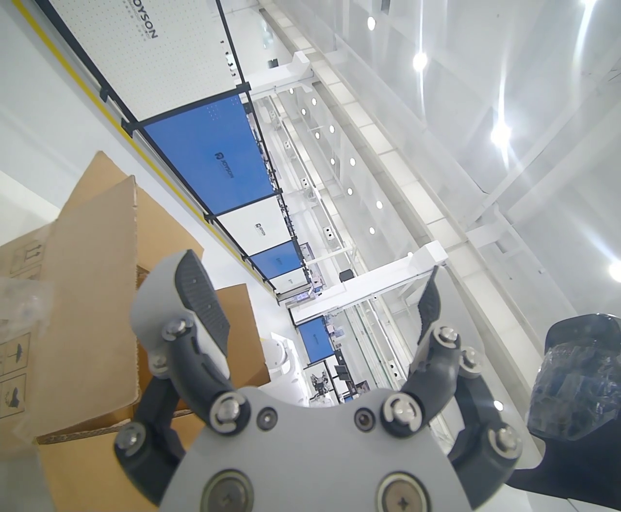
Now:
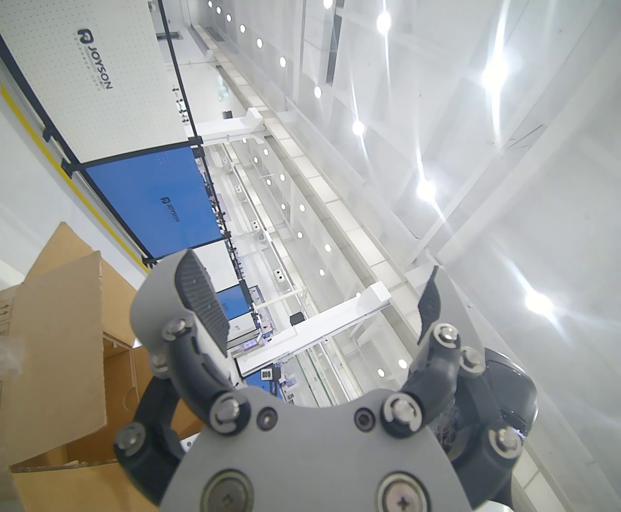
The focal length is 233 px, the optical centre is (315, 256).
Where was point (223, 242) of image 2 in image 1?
[275, 198]
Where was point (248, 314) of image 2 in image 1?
[300, 269]
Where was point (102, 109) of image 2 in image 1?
[149, 62]
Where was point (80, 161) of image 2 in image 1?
[138, 119]
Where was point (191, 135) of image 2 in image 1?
[239, 82]
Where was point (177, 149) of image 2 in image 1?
[226, 98]
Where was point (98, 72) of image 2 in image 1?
[142, 21]
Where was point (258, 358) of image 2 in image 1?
[310, 310]
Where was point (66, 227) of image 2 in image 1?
[104, 157]
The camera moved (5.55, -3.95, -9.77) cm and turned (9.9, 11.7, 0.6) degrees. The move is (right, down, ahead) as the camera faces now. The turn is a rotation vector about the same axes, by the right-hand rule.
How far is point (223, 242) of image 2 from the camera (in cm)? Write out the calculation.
In image 1: (275, 198)
Lens distortion: small
Without the rotation = (275, 198) rotated by (-9.9, -11.7, -0.6) degrees = (225, 238)
Shift in y = 238 - 242 = -4 px, too small to triangulate
Depth ≈ 343.1 cm
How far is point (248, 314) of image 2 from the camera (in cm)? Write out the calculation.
In image 1: (300, 269)
Lens distortion: small
Without the rotation = (300, 269) rotated by (-9.9, -11.7, -0.6) degrees = (250, 312)
Shift in x = 250 - 248 = 2 px, too small to triangulate
Depth ≈ 560.5 cm
